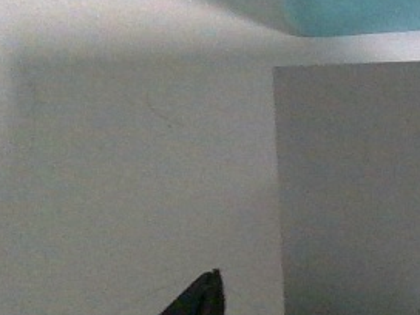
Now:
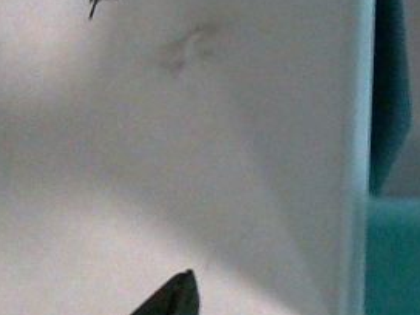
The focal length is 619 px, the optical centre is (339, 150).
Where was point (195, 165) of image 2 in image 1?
out of view
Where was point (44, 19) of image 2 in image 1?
out of view
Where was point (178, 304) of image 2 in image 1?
on the gripper
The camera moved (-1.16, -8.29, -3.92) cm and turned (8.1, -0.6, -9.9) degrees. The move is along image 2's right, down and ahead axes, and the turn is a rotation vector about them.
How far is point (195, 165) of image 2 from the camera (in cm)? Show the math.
In image 1: out of view, so can't triangulate
Depth by eye: about 25.1 cm
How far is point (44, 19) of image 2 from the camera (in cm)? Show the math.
In image 1: out of view, so can't triangulate
Depth by eye: about 26.7 cm
